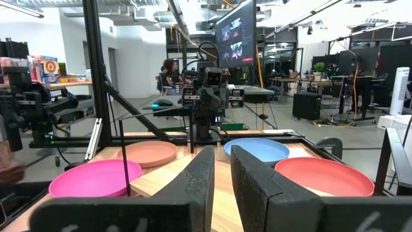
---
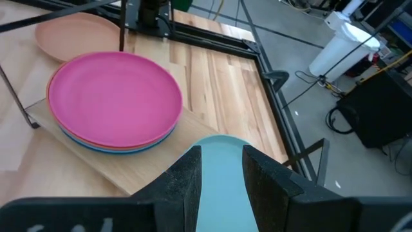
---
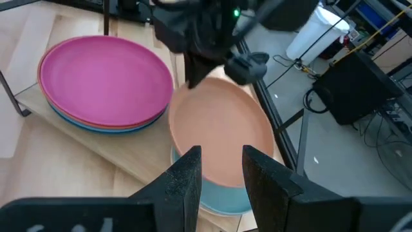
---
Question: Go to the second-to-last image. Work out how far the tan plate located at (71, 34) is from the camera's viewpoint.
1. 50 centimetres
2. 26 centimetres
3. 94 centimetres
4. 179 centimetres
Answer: 1

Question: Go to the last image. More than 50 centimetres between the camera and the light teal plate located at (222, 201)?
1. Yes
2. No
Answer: 2

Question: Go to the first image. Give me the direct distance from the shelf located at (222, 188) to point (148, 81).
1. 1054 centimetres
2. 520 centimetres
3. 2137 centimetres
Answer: 2

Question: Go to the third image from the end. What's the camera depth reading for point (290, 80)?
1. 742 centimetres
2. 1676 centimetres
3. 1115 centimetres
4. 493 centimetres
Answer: 4

